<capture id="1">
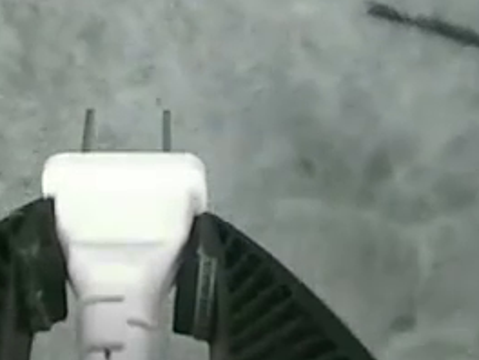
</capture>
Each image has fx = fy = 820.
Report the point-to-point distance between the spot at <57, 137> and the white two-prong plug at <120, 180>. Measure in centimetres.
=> roughly 10.7 centimeters
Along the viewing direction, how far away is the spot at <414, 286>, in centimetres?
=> roughly 28.0 centimeters
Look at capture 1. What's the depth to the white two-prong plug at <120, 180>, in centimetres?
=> roughly 13.4 centimeters
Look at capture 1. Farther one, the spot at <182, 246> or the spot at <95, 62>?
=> the spot at <95, 62>
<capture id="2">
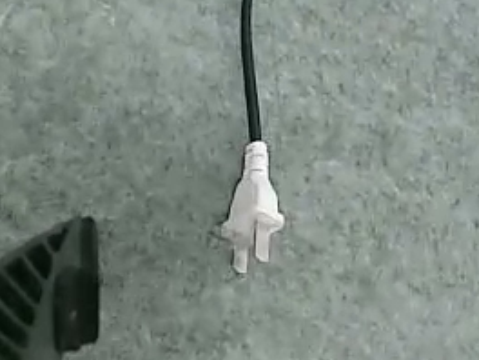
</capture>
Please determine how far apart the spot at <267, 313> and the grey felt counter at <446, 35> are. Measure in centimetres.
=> roughly 19.1 centimeters
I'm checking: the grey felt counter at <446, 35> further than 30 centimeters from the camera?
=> yep
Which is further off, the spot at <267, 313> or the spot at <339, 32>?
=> the spot at <339, 32>
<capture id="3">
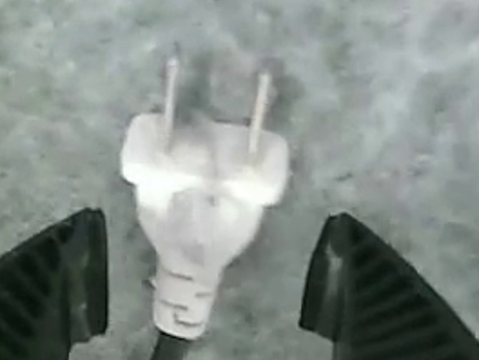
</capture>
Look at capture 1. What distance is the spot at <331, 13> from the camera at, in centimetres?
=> roughly 22.9 centimeters
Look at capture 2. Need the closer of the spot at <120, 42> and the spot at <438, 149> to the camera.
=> the spot at <120, 42>
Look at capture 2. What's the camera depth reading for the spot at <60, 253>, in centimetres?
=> roughly 12.1 centimeters
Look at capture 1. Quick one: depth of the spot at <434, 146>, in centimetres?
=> roughly 25.4 centimeters
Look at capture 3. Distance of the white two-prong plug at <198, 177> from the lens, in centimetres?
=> roughly 12.8 centimeters
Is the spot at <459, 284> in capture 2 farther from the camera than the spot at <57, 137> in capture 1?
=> yep
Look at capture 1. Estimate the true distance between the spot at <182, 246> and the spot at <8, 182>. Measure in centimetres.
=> roughly 12.3 centimeters
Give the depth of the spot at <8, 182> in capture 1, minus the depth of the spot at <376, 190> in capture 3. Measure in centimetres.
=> 10.0 centimeters
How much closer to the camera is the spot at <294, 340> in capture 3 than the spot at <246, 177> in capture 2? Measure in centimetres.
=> 16.8 centimeters
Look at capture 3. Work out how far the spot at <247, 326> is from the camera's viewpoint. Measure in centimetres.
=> roughly 15.3 centimeters
